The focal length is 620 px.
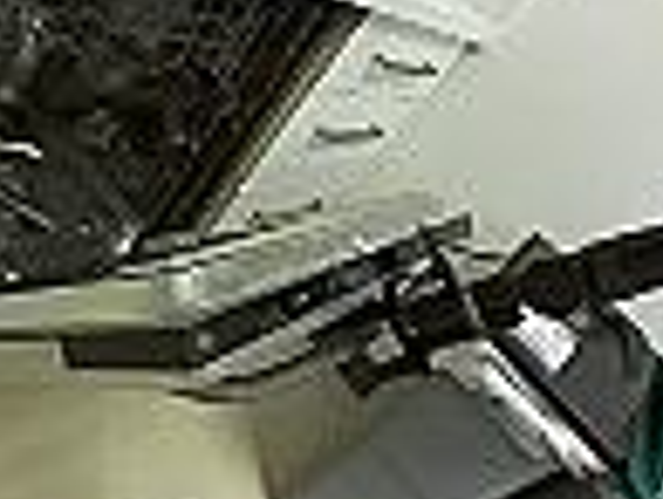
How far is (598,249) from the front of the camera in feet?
2.154

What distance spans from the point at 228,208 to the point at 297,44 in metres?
0.368

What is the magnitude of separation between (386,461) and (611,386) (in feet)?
1.316

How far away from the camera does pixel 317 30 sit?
102.8 centimetres

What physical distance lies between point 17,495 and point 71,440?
14.7 centimetres

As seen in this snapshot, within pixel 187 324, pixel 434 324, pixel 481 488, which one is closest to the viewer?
pixel 187 324

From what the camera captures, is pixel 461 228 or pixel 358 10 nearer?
pixel 461 228

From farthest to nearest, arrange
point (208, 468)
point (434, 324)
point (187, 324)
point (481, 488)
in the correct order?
1. point (208, 468)
2. point (481, 488)
3. point (434, 324)
4. point (187, 324)

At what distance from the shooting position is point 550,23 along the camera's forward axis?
131.7cm

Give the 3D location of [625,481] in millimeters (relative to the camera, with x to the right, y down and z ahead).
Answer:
(400, 319, 868)

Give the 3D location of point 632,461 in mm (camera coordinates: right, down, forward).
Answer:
(412, 293, 876)

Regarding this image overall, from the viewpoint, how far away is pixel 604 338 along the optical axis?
39.23 inches

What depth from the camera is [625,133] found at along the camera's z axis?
51.58 inches

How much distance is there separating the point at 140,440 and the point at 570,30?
3.944ft

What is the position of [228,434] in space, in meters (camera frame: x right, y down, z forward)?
(-0.233, 0.418, 1.375)

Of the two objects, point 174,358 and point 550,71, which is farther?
point 550,71

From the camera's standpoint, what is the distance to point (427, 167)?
1491 millimetres

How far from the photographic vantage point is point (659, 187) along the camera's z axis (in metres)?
1.307

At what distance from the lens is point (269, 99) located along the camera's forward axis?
1.103m

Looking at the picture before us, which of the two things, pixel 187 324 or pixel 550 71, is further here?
pixel 550 71

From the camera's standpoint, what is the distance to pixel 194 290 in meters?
0.419

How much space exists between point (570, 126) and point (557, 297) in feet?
2.626

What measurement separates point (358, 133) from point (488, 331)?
79.8 cm
